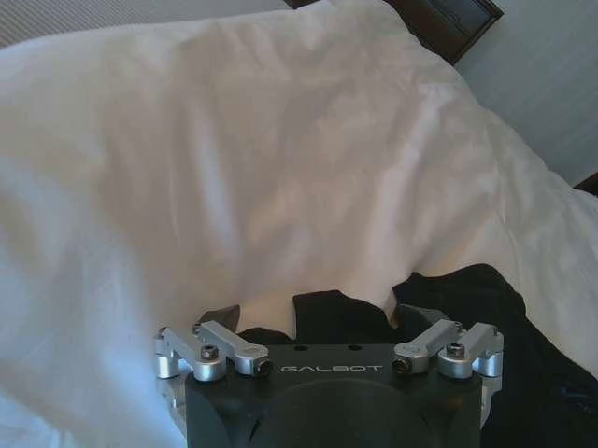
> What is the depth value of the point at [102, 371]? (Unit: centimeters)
14.7 cm
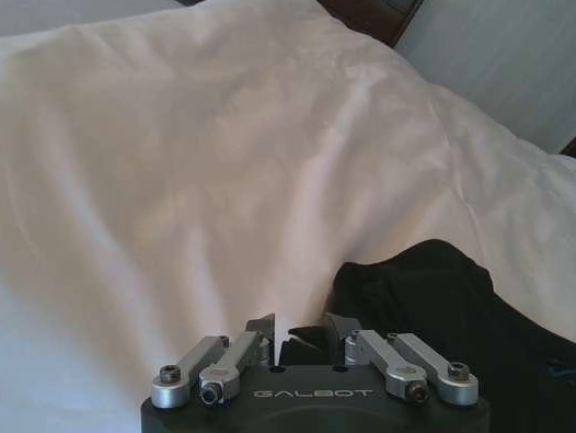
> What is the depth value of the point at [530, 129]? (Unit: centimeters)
324.1 cm
